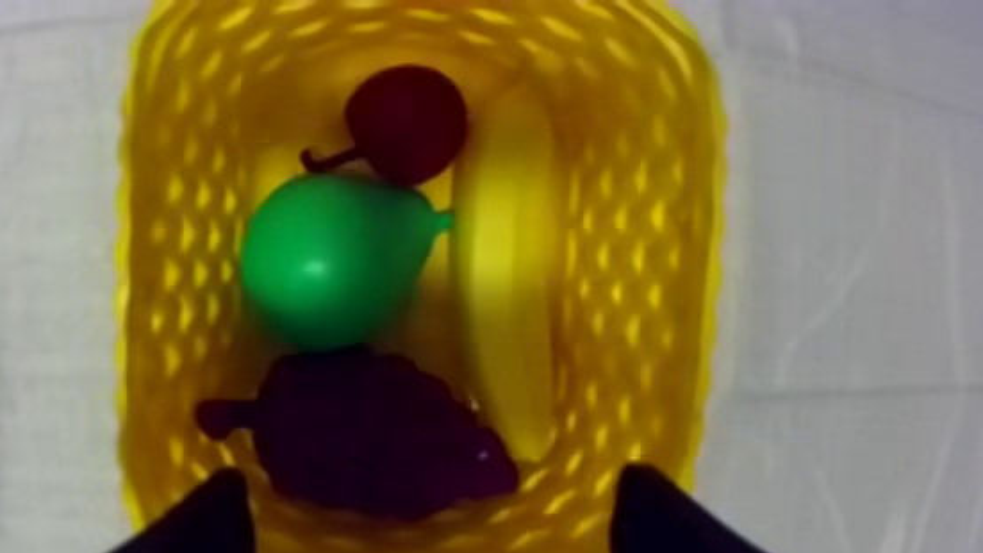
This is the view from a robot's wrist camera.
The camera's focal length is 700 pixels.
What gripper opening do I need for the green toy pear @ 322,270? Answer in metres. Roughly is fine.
0.06 metres

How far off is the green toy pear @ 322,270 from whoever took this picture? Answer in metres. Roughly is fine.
0.22 metres

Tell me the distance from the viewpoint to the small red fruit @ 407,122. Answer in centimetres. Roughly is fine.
24 centimetres

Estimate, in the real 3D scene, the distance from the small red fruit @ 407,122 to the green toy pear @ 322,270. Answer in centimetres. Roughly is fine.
6 centimetres

